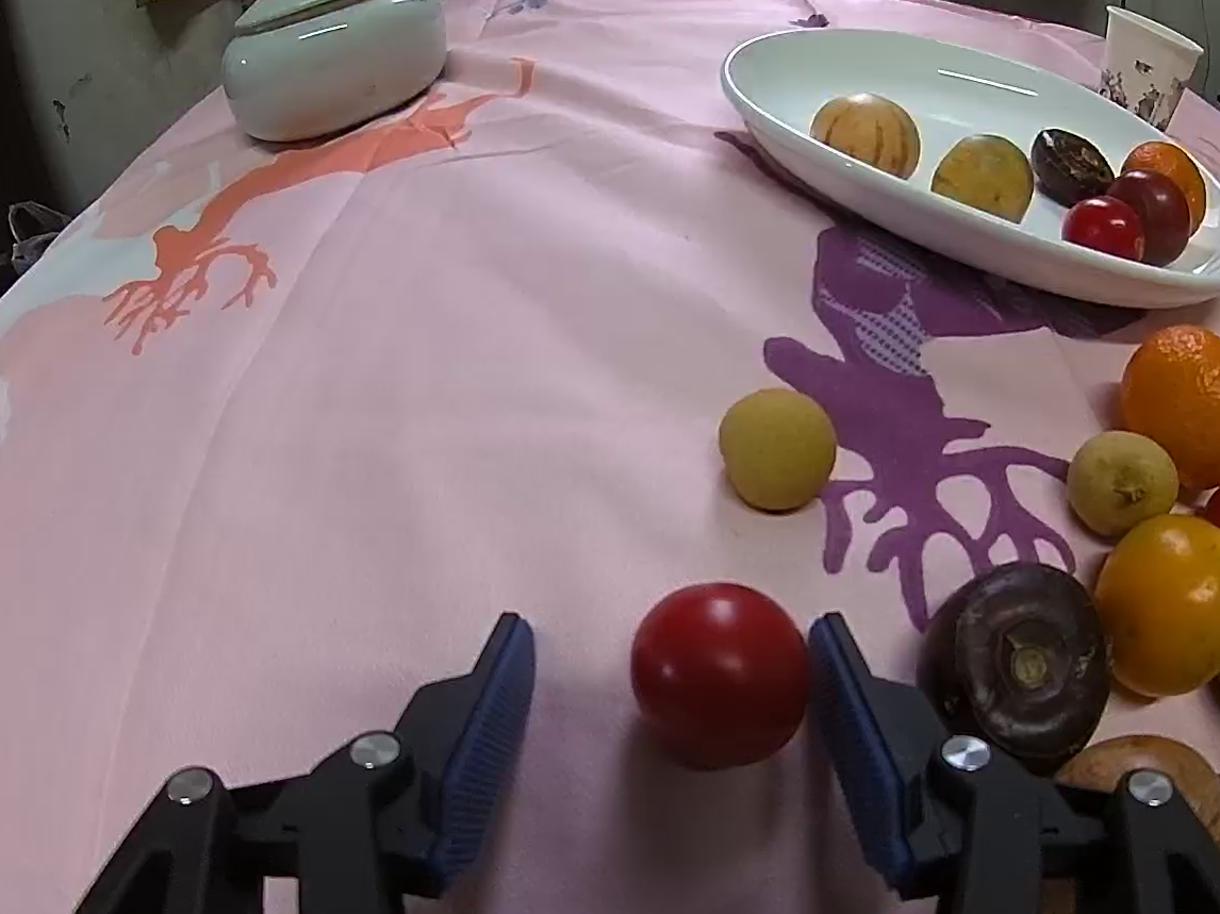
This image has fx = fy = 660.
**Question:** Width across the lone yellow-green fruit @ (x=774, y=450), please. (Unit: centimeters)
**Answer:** 2.5 cm

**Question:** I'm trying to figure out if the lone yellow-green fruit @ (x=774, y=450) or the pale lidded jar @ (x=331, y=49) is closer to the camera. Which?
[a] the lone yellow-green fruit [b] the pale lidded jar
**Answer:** a

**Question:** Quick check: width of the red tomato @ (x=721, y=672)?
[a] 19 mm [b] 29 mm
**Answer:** b

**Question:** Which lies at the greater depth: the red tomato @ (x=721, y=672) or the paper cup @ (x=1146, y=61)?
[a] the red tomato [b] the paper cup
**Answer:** b

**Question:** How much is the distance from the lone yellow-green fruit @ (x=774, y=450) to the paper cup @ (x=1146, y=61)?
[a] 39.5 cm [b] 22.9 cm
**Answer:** a

